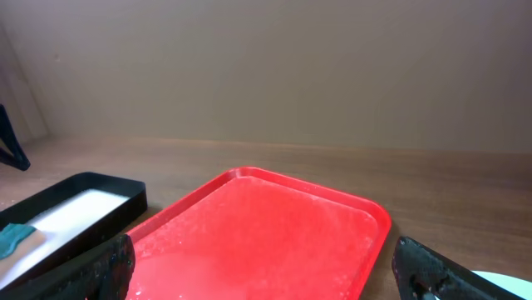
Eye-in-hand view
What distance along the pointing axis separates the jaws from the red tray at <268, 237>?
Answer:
Approximately 21.1 cm.
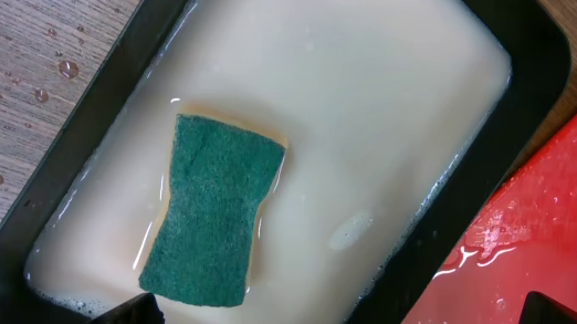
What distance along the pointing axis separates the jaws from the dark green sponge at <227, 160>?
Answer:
Approximately 8.4 cm.
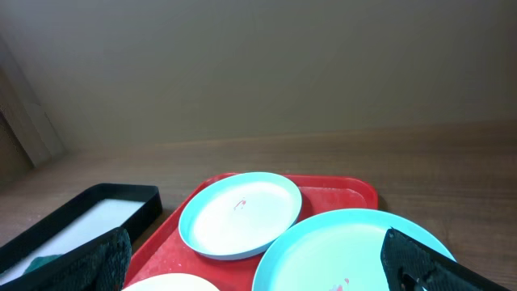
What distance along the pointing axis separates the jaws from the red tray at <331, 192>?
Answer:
Approximately 27.1 cm.
